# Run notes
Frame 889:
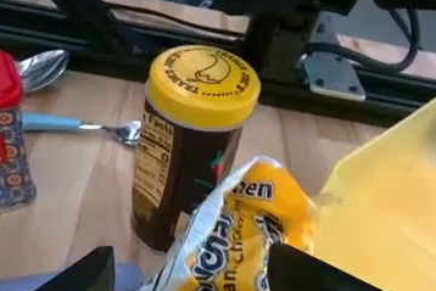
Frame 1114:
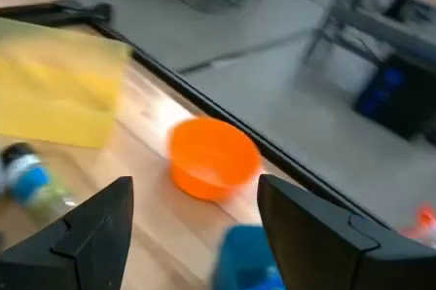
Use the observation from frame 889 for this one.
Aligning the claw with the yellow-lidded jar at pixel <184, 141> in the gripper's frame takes 0.1 inches to the left and 0.7 inches up.
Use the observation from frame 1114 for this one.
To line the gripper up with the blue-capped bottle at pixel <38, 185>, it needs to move 5.5 inches to the left.
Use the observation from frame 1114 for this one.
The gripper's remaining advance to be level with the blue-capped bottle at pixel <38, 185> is 6.7 inches.
